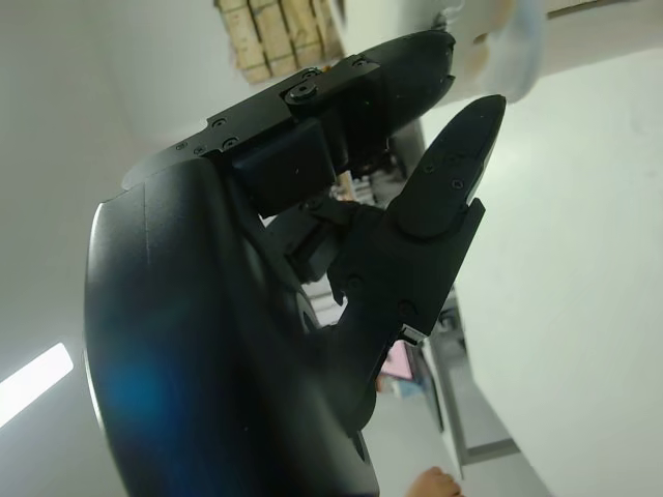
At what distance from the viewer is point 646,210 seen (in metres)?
0.204

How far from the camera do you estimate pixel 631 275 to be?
233 millimetres

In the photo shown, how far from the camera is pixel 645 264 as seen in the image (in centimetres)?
21.7

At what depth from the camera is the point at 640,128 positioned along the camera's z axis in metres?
0.190

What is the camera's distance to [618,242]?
23.5cm

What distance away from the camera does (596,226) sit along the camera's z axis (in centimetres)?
25.2

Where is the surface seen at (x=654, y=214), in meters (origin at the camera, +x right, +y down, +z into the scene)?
(0.221, -0.017, 0.200)

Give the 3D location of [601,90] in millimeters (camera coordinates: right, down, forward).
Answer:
(193, -104, 209)

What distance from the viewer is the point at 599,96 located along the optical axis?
21.2 centimetres

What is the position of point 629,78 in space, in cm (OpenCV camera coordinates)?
(19.3, -10.2, 18.6)

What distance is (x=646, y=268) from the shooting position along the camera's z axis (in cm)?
21.7

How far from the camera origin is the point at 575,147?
247 mm
